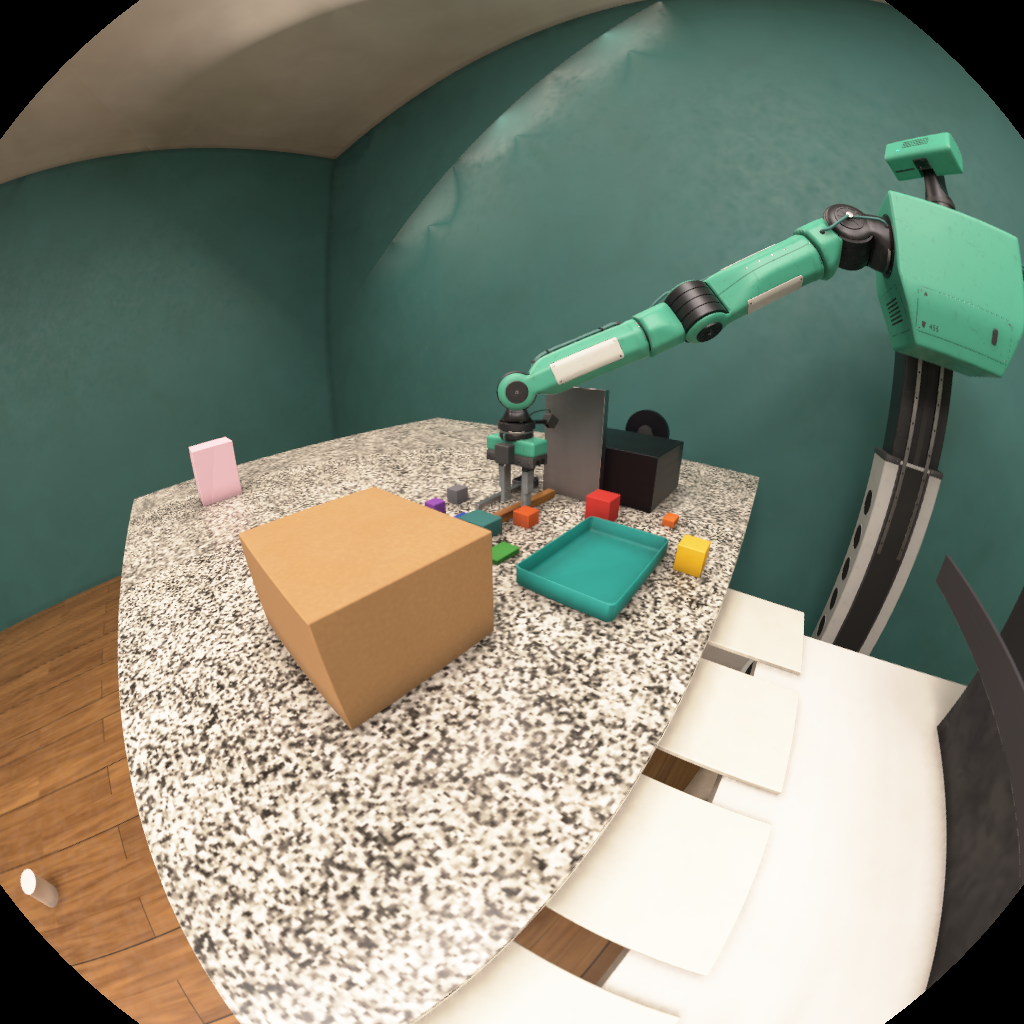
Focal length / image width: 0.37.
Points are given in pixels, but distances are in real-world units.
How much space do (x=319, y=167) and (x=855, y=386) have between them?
3.721 meters

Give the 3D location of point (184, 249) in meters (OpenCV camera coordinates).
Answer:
(-2.213, -1.774, 1.445)

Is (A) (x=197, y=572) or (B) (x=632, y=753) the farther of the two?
(A) (x=197, y=572)

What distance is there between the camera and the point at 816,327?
32.76 inches

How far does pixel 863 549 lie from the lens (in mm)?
656

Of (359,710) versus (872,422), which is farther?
(872,422)

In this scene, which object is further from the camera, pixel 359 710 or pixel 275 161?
pixel 275 161

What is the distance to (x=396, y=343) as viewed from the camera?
82.35 inches

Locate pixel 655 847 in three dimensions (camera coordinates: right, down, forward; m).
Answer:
(0.122, 0.285, 0.219)

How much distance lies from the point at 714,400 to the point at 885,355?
649 millimetres

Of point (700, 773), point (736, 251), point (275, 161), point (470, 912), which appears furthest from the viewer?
point (275, 161)

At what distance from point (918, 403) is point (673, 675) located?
86.3cm

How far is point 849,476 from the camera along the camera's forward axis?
90.1 centimetres

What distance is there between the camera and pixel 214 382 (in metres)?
1.997

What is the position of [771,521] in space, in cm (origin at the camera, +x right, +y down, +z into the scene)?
(91.4, 3.3, 113.0)

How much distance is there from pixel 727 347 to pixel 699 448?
0.375 meters

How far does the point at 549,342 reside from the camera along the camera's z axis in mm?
1479

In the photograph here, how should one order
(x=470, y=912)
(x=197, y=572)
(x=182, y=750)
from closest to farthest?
(x=470, y=912), (x=182, y=750), (x=197, y=572)

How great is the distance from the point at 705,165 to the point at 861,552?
133.3cm

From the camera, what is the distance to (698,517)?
0.733 meters

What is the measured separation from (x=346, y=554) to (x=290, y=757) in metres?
0.199

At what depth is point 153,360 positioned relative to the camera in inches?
62.10

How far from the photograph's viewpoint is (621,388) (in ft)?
4.443
